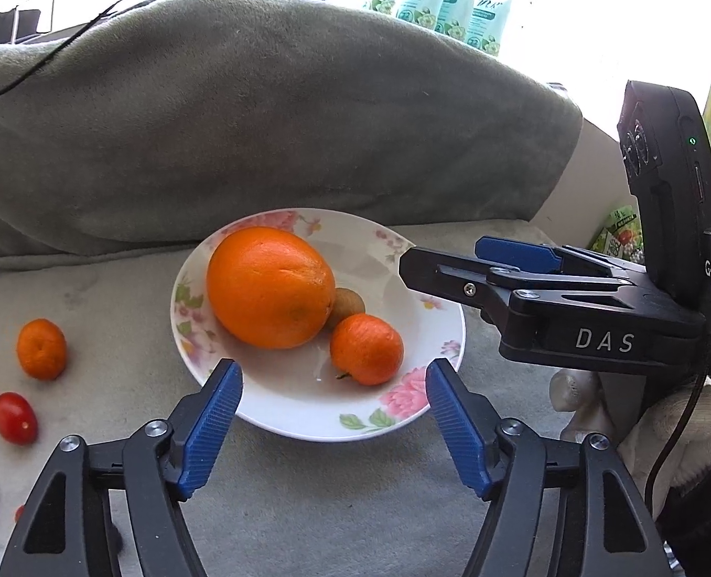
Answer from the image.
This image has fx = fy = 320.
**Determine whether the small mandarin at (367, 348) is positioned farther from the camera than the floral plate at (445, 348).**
No

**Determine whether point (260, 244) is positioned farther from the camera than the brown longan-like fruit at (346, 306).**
No

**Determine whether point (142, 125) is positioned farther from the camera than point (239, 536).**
Yes

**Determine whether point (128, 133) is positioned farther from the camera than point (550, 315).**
Yes

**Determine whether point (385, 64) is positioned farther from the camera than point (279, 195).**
No

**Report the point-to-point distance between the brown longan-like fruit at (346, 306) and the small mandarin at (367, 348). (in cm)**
Approximately 3.9 centimeters

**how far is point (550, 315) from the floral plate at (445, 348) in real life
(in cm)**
Approximately 10.9 centimeters

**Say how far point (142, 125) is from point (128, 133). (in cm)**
Approximately 1.1 centimeters

